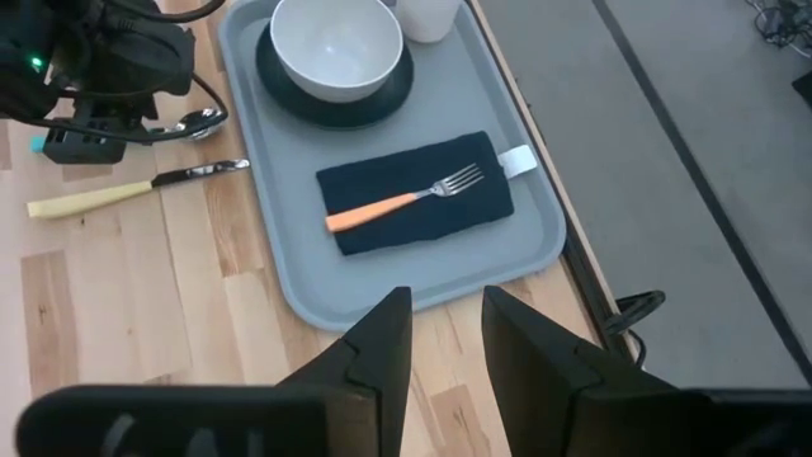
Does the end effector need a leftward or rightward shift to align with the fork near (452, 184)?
right

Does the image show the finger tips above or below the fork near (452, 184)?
below

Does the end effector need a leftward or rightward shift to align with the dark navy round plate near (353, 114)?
left

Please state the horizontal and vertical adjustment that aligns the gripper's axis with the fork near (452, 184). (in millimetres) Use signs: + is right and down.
47, 75

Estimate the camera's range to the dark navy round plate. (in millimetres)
496

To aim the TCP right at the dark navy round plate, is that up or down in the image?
up

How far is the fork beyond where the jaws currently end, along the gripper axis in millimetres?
414

